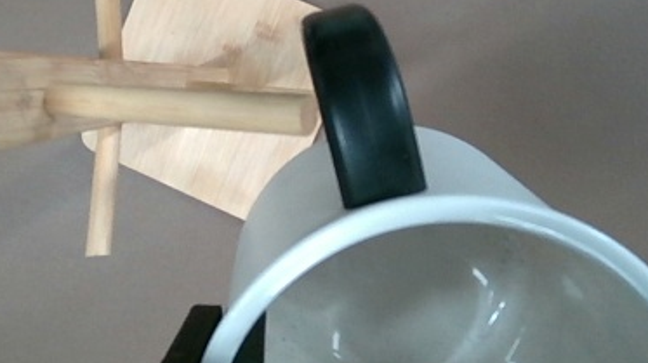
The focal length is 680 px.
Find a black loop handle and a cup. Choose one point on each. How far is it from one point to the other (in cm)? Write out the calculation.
Black loop handle: at (355, 75), depth ≈ 11.6 cm
Cup: at (409, 275), depth ≈ 19.9 cm
Gap in the image plane ≈ 6.1 cm
Depth gap = 19.9 - 11.6 = 8.3 cm
Distance = √(gap in the image plane² + depth gap²) = √(6.1² + 8.3²) = 10.3 cm
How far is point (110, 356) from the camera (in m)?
0.52
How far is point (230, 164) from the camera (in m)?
0.49
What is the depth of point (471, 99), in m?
0.48
